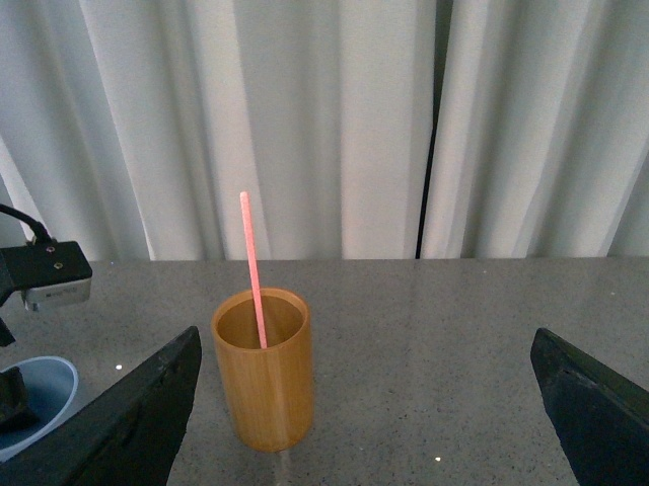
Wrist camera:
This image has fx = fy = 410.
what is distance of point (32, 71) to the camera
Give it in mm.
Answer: 519 mm
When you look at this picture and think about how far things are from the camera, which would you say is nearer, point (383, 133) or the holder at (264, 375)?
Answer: The holder at (264, 375)
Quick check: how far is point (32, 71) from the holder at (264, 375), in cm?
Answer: 51.2 cm
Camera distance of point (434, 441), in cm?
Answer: 37.3 cm
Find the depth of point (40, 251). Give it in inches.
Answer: 11.0 in
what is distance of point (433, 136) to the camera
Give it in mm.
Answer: 581 mm
